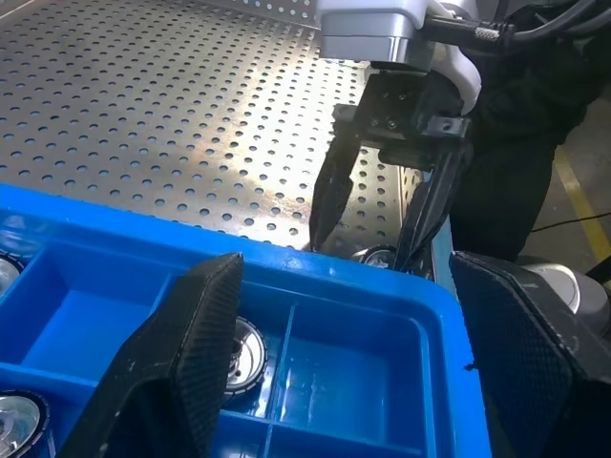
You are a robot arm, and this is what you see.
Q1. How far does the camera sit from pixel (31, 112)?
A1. 28.6 cm

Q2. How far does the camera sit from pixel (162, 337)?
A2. 6.6 cm

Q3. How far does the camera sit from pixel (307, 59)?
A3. 42.9 cm

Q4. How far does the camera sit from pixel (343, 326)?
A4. 17.6 cm

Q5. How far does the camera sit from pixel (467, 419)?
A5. 12.7 cm

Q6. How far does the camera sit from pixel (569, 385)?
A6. 5.8 cm

